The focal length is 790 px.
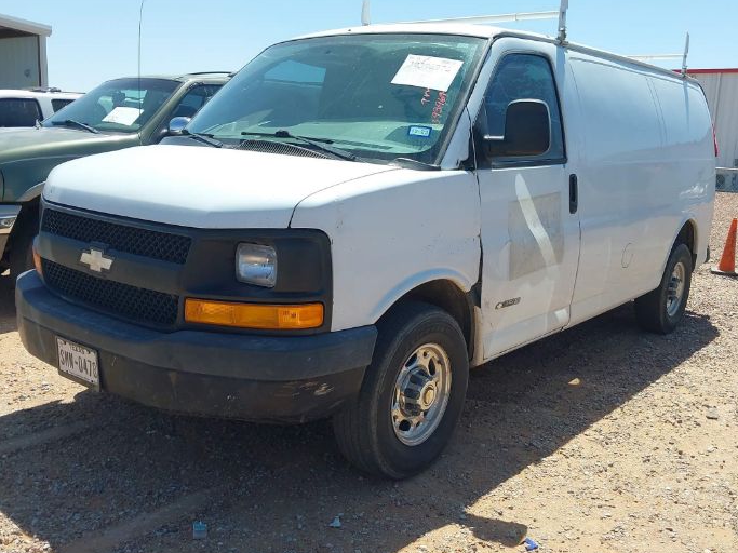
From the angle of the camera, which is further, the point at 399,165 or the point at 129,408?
the point at 129,408

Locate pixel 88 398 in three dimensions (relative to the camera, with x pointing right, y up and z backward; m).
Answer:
(-1.67, -0.72, -4.77)

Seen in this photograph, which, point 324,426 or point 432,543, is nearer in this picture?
point 432,543

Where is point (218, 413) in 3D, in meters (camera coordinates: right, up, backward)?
(-0.62, -0.56, -3.28)

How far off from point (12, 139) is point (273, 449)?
3983 millimetres

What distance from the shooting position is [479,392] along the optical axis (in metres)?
5.24

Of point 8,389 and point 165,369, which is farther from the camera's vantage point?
point 8,389

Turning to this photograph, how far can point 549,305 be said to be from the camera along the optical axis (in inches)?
186

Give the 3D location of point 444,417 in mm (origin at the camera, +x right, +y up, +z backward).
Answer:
(392, -728, -4070)

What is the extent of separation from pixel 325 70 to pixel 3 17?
53.9 feet

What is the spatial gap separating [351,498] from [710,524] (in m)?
1.71

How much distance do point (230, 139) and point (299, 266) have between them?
4.54 feet

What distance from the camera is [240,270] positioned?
3.23 metres

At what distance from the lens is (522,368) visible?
5.82 m

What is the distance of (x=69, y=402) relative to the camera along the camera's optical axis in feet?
15.5

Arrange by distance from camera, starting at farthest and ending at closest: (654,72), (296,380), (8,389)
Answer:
(654,72) > (8,389) > (296,380)

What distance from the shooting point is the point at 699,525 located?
367 centimetres

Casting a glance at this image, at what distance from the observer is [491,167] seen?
4.08 meters

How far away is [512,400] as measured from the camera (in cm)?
515

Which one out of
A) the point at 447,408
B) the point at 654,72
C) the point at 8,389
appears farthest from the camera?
the point at 654,72

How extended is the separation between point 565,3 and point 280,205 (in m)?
2.79

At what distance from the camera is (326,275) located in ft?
10.6

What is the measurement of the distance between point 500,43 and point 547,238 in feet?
3.70
